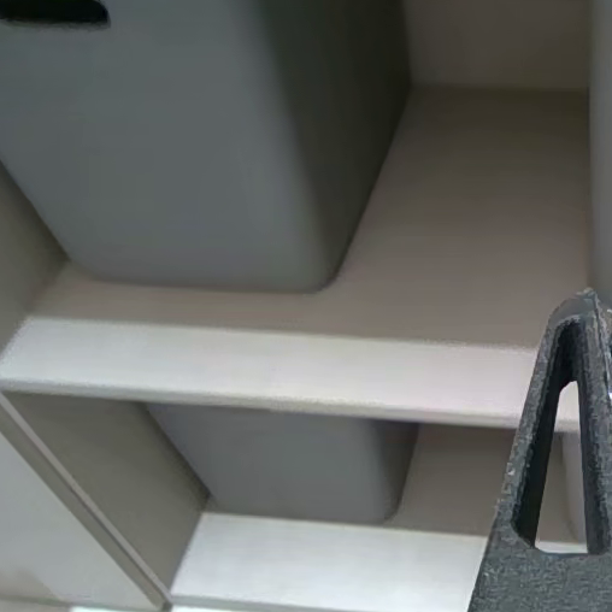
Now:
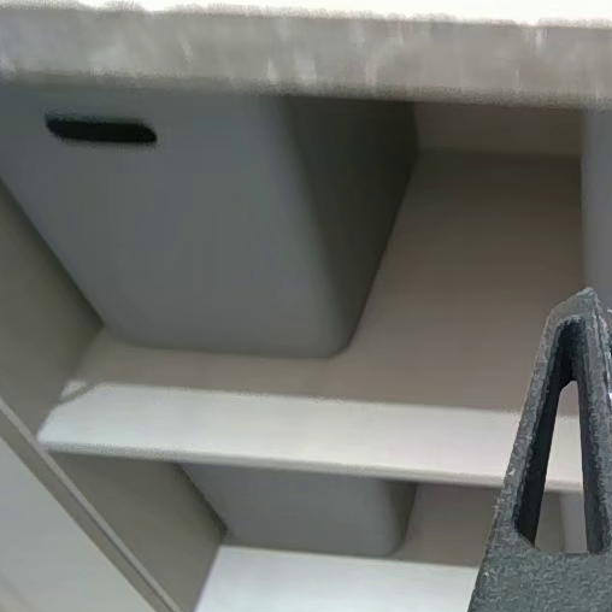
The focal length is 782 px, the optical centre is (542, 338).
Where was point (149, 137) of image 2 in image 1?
[101, 17]
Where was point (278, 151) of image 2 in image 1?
[248, 35]
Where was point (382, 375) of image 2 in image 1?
[370, 310]
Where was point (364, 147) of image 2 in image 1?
[350, 61]
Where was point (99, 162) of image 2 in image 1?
[46, 49]
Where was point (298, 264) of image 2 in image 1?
[274, 177]
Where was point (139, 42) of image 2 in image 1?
out of view
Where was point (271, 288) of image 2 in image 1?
[246, 207]
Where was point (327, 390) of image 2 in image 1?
[309, 326]
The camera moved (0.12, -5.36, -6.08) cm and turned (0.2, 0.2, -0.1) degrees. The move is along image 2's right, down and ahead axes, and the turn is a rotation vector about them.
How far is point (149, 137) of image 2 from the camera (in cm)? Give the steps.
Match in image 1: (101, 17)
Lens distortion: small
Without the rotation = (101, 17) rotated by (-0.2, -0.2, 0.1) degrees = (99, 19)
Disparity in y = 19 - 137 = -118 px
Pixels from centre = 19 - 338 = -319 px
Depth = (focal length * move down - pixels from centre * move ahead) / disparity = (782 * (-5.36) - (-319) * (-6.08)) / (-118) = (-4191.52 - 1939.52) / (-118) = -6131.04 / (-118) = 52.0 cm
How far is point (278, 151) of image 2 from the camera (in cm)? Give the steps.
Match in image 1: (248, 35)
Lens distortion: small
Without the rotation = (248, 35) rotated by (-0.2, -0.2, 0.1) degrees = (246, 37)
Disparity in y = 37 - 151 = -114 px
Pixels from centre = 37 - 338 = -301 px
Depth = (focal length * move down - pixels from centre * move ahead) / disparity = (782 * (-5.36) - (-301) * (-6.08)) / (-114) = (-4191.52 - 1830.08) / (-114) = -6021.6 / (-114) = 52.8 cm
